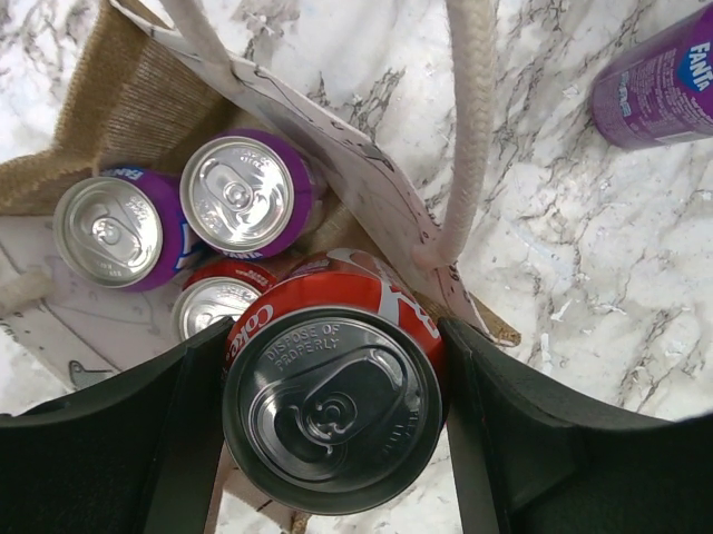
1. Edge to edge, how wide is the purple beverage can near (x=125, y=236) (inches)? Digits only.
2.4
2. Measure the width of the red cola can near (x=335, y=358) from the image. Measure in inches. Digits only.
2.4
3. Nearer to camera: the red cola can near (x=335, y=358), or the purple beverage can near (x=125, y=236)?
red cola can
